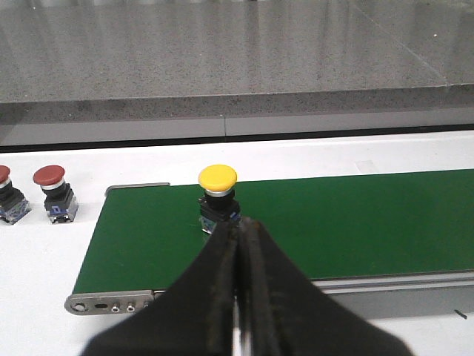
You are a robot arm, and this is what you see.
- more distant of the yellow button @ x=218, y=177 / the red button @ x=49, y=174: red button
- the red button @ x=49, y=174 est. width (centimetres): 3.8
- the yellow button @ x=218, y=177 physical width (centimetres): 3.6
